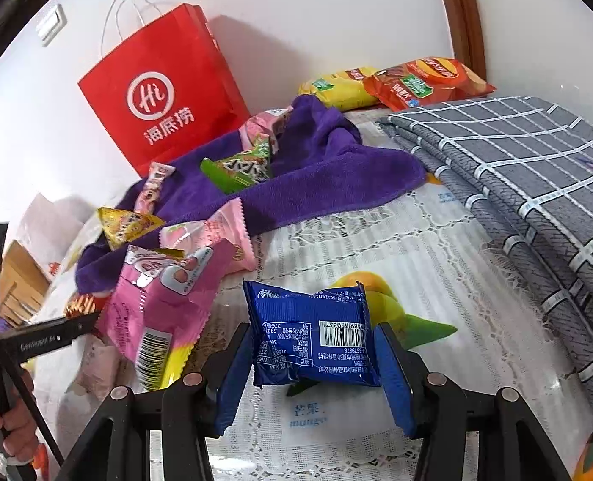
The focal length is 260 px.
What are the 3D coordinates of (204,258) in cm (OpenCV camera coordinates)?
(-4.8, 0.9, 13.1)

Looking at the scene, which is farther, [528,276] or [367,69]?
[367,69]

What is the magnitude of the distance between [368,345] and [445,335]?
39mm

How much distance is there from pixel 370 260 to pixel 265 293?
0.07 m

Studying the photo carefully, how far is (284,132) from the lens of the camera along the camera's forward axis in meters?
0.32

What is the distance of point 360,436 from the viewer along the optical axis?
3.26 inches

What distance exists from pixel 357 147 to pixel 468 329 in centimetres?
13.9

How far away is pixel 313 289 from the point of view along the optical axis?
151mm

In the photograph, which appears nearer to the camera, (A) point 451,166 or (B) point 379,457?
(B) point 379,457

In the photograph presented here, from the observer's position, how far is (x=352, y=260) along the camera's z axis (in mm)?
156

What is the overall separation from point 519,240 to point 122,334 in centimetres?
23.5

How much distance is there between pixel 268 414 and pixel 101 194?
703mm

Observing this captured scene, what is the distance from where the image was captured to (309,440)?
3.45 inches

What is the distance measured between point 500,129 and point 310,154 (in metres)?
0.20

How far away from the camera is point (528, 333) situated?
0.08 meters

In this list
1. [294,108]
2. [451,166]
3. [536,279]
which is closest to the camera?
[536,279]

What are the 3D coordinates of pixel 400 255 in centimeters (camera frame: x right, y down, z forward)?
(6.2, 0.8, 14.7)

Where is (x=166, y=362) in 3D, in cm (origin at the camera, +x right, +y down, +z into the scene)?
(-6.8, 6.1, 11.2)

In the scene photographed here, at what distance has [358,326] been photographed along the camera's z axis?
0.351 ft

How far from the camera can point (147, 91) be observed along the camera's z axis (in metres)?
0.31

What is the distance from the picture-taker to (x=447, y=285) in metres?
0.12

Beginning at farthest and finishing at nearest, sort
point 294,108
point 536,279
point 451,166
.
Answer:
point 294,108 → point 451,166 → point 536,279
